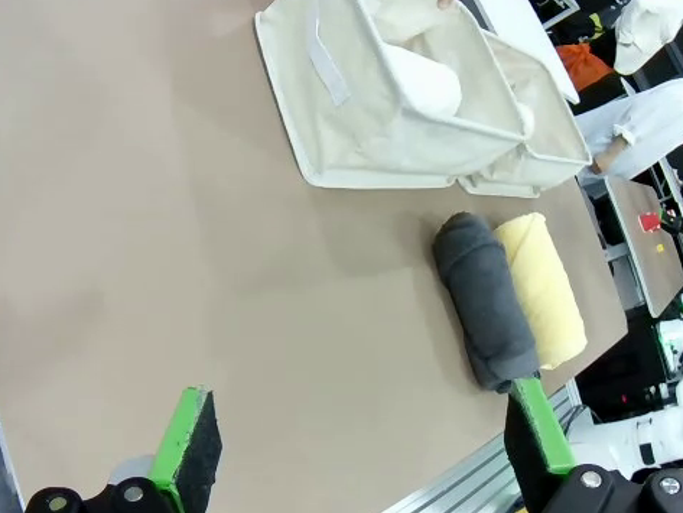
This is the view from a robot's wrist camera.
### Please tell me whether pixel (416,328) or pixel (240,181) is farther from the camera. Tell me briefly.
It would be pixel (416,328).

### Please tell me whether pixel (312,68) or pixel (520,174) is farther from the camera. Tell me briefly.
It would be pixel (520,174).

### Please tell me whether pixel (409,166) or pixel (484,509) is farther from the camera. Tell me briefly.
It would be pixel (484,509).

